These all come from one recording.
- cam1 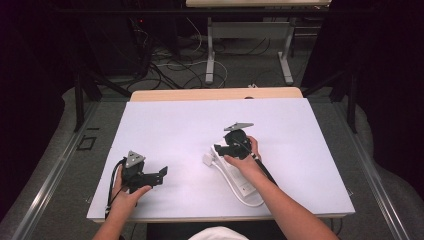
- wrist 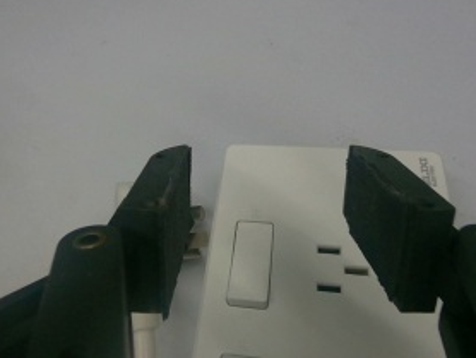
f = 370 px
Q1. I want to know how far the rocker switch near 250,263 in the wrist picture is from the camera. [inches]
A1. 5.1 in

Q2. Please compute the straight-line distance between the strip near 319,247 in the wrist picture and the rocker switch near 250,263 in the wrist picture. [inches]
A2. 1.0 in

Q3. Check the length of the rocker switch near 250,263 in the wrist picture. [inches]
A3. 1.2 in

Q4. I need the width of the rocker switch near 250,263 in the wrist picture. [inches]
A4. 0.5 in

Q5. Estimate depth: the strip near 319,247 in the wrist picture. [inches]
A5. 5.1 in

